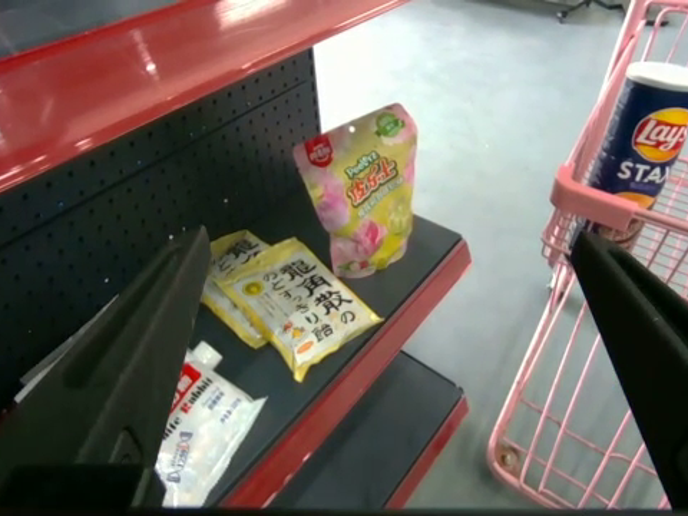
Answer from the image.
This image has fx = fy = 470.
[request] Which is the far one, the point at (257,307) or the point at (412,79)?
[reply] the point at (412,79)
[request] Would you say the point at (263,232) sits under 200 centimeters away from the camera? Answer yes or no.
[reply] yes
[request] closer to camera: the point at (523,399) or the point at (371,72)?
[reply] the point at (523,399)
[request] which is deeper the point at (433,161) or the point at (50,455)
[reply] the point at (433,161)
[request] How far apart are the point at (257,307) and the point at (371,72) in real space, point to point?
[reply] approximately 214.6 centimeters
